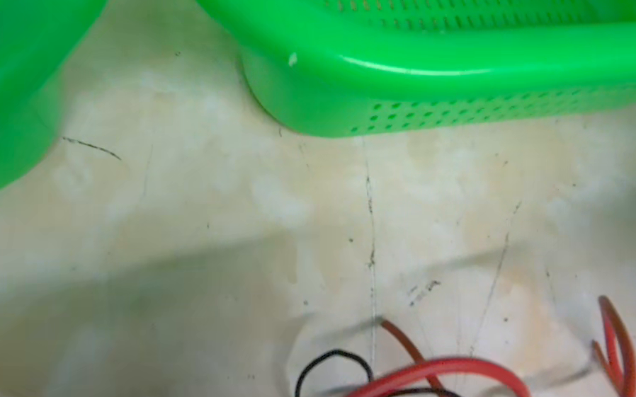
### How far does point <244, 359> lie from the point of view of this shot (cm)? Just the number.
16.9

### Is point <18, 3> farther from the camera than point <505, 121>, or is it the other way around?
point <505, 121>

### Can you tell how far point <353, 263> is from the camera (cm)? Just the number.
19.1

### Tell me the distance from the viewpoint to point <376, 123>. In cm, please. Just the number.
18.6

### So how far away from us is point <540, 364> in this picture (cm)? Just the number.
19.4

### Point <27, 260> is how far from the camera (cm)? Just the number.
16.3

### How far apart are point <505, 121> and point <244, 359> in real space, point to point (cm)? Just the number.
15.6

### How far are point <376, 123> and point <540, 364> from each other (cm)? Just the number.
10.6

